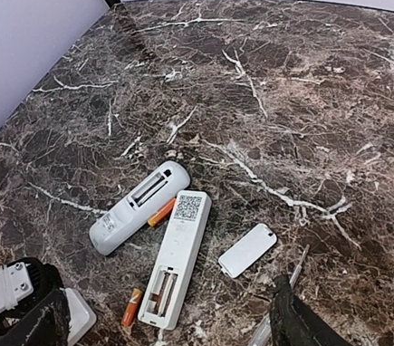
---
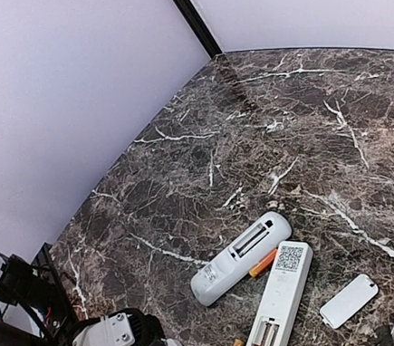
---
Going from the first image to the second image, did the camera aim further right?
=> no
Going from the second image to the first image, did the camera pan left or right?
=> right
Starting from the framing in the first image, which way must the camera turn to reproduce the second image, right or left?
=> left
